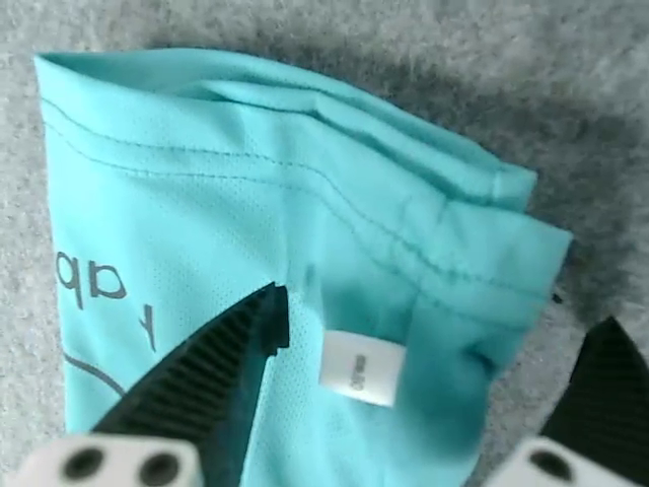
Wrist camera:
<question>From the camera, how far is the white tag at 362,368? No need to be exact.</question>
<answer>5 in</answer>
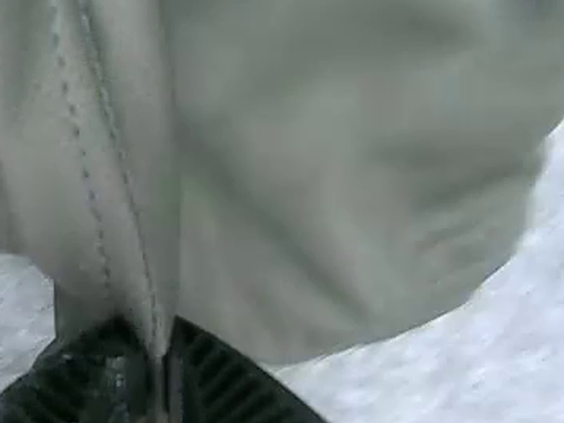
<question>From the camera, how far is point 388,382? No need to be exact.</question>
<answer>10 in</answer>
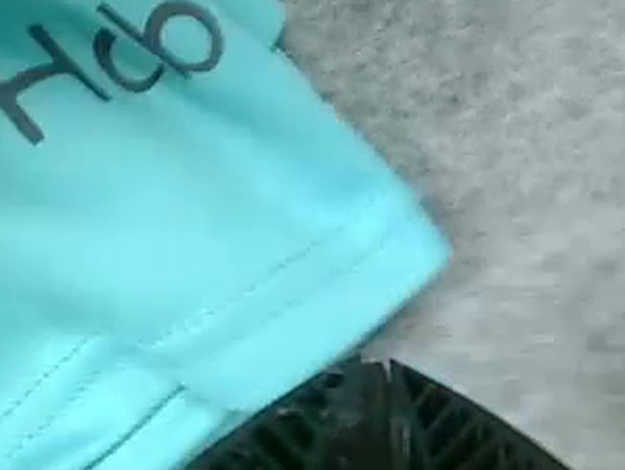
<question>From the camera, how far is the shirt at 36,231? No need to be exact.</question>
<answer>7 in</answer>
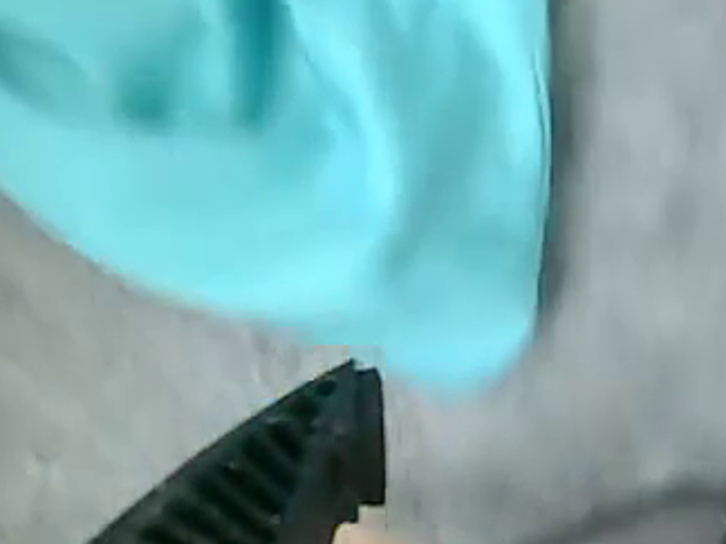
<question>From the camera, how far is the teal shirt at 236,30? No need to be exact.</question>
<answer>8 in</answer>
